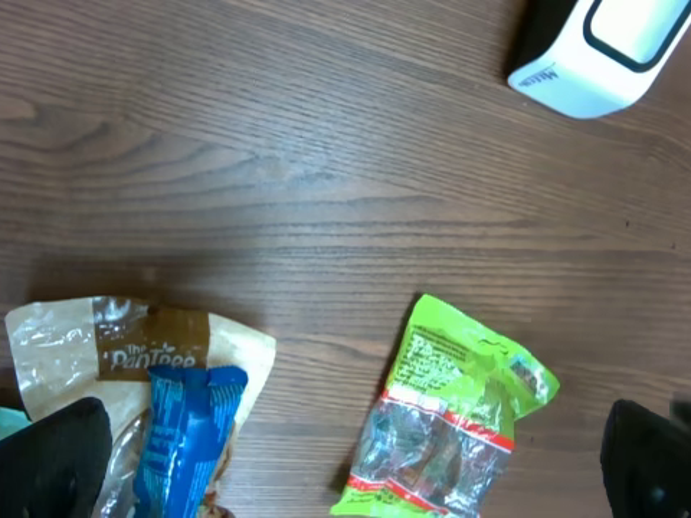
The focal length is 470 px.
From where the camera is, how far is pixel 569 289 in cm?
42.1

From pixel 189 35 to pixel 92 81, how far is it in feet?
0.214

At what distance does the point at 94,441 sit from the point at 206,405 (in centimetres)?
19.1

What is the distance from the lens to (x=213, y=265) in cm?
32.2

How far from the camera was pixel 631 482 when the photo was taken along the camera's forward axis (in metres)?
0.083

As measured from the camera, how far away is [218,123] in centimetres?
30.8

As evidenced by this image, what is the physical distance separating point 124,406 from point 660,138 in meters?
0.492

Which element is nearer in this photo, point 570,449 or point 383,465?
point 383,465

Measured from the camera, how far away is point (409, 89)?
1.130ft

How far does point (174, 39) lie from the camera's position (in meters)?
0.292

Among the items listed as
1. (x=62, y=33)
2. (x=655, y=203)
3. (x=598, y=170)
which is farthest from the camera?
(x=655, y=203)

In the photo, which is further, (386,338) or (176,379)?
(386,338)

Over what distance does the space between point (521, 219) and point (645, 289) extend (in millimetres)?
168

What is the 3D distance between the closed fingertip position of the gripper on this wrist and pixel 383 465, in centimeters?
32.2

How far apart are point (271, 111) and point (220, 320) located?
5.70 inches

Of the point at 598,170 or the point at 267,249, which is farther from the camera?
the point at 598,170

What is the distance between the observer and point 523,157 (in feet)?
1.258

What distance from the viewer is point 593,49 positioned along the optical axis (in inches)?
12.24

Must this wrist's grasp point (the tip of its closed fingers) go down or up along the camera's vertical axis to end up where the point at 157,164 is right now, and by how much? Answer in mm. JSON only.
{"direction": "up", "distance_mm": 95}

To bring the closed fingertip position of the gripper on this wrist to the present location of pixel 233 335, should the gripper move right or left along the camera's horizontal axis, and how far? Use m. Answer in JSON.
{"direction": "left", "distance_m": 0.074}

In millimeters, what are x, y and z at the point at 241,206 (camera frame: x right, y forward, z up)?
(-71, 321, 36)

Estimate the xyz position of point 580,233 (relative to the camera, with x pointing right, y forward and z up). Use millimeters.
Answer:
(211, 415, 23)

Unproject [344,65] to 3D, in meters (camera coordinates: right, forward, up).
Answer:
(0.000, 0.327, 0.136)

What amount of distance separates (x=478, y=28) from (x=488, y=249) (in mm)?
172

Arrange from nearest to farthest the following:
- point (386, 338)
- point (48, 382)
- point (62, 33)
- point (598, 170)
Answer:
point (62, 33), point (48, 382), point (386, 338), point (598, 170)

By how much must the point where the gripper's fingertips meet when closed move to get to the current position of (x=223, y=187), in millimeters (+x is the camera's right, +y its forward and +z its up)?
(-82, 221, 82)

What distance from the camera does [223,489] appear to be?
35.2 centimetres
